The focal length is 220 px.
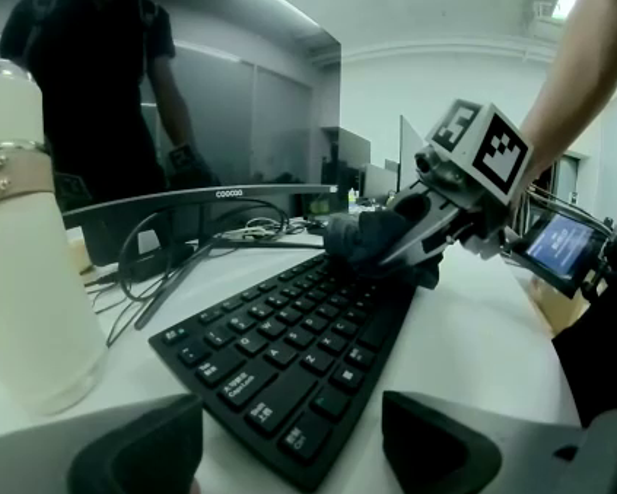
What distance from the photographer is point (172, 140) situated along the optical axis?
225mm

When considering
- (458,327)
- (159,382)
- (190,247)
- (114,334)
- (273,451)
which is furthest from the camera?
(190,247)

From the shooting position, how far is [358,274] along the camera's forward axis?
234 millimetres

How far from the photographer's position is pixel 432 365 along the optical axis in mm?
140

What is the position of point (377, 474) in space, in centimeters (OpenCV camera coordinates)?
(3.5, 10.5, 6.8)

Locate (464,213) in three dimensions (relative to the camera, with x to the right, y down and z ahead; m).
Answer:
(0.150, -0.037, 0.192)

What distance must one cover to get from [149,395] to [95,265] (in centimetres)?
33.0

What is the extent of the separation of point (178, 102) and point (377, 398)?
1.137ft

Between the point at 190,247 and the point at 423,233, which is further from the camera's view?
the point at 190,247

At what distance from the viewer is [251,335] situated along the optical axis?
0.13 metres

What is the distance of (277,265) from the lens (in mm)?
328

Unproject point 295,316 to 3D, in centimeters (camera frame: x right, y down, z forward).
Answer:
(-0.9, 5.0, 15.0)

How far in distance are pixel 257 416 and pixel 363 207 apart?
41.20 inches

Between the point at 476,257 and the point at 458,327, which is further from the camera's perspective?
the point at 476,257

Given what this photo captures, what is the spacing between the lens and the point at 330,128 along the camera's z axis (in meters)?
0.49

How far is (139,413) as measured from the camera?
39 millimetres

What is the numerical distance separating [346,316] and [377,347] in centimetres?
3.4

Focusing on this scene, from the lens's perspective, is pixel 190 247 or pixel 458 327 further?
pixel 190 247

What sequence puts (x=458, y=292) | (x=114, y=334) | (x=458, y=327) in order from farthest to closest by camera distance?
(x=458, y=292), (x=458, y=327), (x=114, y=334)

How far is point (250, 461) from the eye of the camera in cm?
7.2

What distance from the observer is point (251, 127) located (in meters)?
0.31

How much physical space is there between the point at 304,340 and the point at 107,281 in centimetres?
31.2

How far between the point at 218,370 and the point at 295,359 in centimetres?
4.4
